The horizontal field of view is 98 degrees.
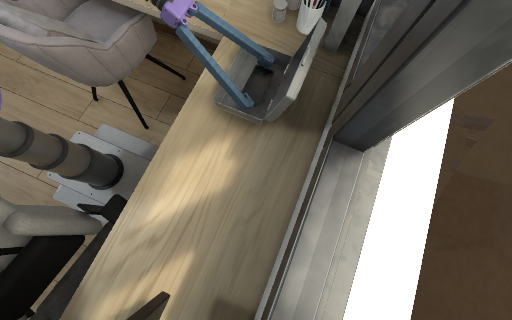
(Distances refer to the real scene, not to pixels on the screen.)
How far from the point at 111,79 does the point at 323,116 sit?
39.82 inches

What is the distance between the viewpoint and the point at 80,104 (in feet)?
5.075

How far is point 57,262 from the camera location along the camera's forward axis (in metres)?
0.703

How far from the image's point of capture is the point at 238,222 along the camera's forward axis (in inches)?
24.81

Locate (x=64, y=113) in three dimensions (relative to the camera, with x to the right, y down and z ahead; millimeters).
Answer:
(-1314, -319, 1526)

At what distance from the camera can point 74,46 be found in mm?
841

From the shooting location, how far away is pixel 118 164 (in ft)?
3.861

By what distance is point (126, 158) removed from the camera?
47.46 inches

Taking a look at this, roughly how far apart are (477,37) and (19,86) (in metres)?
2.354

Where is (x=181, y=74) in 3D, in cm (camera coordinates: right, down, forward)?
(-52.6, -60.4, 157.1)

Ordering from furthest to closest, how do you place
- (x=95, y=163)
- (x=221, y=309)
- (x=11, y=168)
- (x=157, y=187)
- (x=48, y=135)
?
1. (x=11, y=168)
2. (x=95, y=163)
3. (x=48, y=135)
4. (x=157, y=187)
5. (x=221, y=309)

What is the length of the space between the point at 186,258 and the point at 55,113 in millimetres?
1613

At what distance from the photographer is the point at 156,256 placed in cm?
60.1

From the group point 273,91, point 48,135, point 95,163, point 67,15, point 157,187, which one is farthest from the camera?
point 67,15

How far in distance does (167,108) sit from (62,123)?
27.65 inches

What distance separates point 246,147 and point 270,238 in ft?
0.907

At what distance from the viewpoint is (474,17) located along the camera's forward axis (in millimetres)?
138

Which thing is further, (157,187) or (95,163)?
(95,163)

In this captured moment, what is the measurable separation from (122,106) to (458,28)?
1785 mm

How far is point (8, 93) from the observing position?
1.557m

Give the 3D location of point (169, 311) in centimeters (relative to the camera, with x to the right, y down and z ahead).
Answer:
(-22.1, 38.6, 56.7)

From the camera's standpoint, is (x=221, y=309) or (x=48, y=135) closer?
(x=221, y=309)

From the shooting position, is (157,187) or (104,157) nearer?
(157,187)
